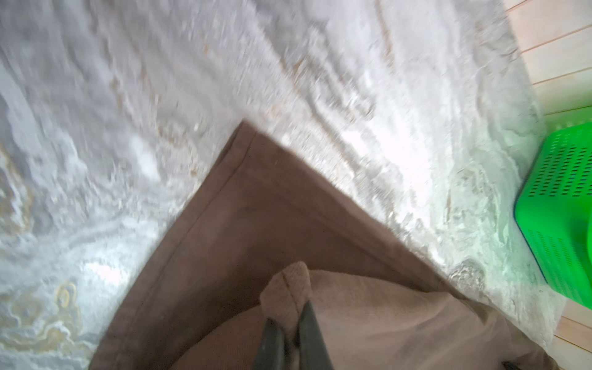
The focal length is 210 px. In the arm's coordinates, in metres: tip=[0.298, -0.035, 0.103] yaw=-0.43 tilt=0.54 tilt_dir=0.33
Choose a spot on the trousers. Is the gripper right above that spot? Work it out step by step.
Trousers: pixel (256, 224)
Where the gripper would land: (242, 241)
Gap right in the picture ≈ 0.013 m
Gap up in the picture ≈ 0.013 m
Picture right, in the arm's axes = (cos(yaw), sin(yaw)) = (cos(-0.43), sin(-0.43)) = (0.909, -0.417)
Picture up, in the arm's axes = (-sin(yaw), cos(yaw)) = (0.417, 0.909)
Move = gap right × picture right + gap up × picture up = 0.013 × (0.909, -0.417) + 0.013 × (0.417, 0.909) = (0.017, 0.006) m
New position = tip + move = (0.298, -0.035) + (0.017, 0.006) = (0.315, -0.029) m
Distance to move = √(0.017² + 0.006²) = 0.018 m
Lined up (within 0.02 m)? 0.018 < 0.02, so yes
